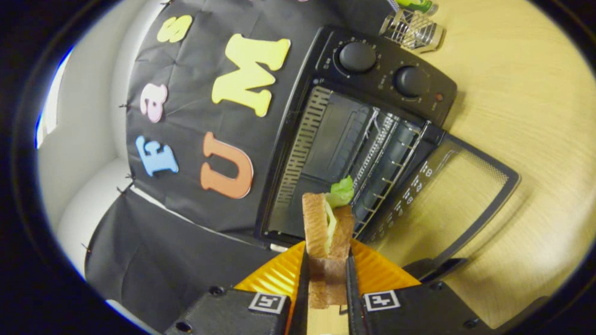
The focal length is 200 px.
Query: How far does the sandwich at (328, 233) sit from the ribbed orange plate at (274, 275) in centimeters? A rough figure will do.
Result: ~5 centimetres
Query: The spot at pixel (260, 104) to the spot at pixel (239, 86), how far in centimeters? A rough figure will do.
Result: ~14 centimetres
Query: Find the distance between the ribbed orange plate at (274, 275) and the camera. Answer in centimeters. A rough figure will do.
Result: ~9 centimetres
